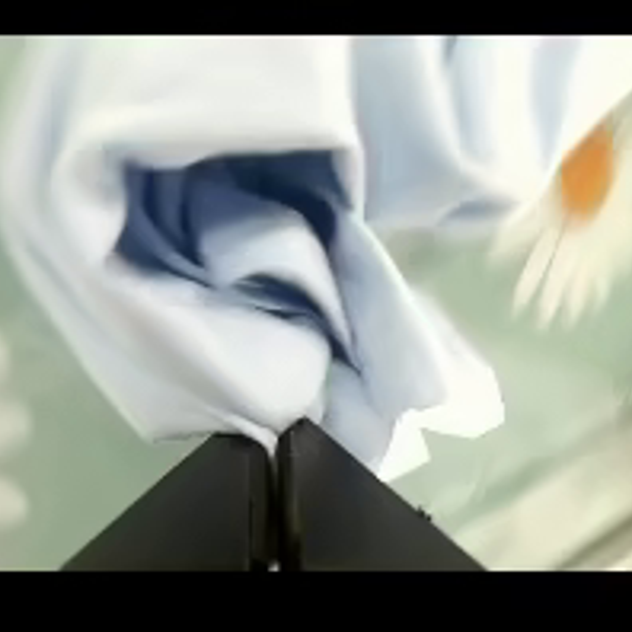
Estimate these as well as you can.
what depth is the surface at <483, 282> at
No need to be exact. Reply in plain English.
=> Seen from the camera, the surface at <483, 282> lies at a depth of 35 centimetres.
Range to the surface at <68, 387>? No need to be exact. Reply in plain English.
=> Seen from the camera, the surface at <68, 387> lies at a depth of 25 centimetres.
From where the camera stands, is the surface at <477, 496> or the surface at <62, 470> closer? Reply in plain English.
=> Comparing the surface at <477, 496> with the surface at <62, 470>, the nearer to the camera is the surface at <62, 470>.
how far away is the surface at <94, 451> from the camera in this shot
No need to be exact. Reply in plain English.
=> The distance from the camera to the surface at <94, 451> is 26 centimetres.
Measure the surface at <483, 282> to the surface at <477, 496>, straight line. No need to be exact. Reply in plain English.
=> The 3D distance between the surface at <483, 282> and the surface at <477, 496> comes to 11 centimetres.
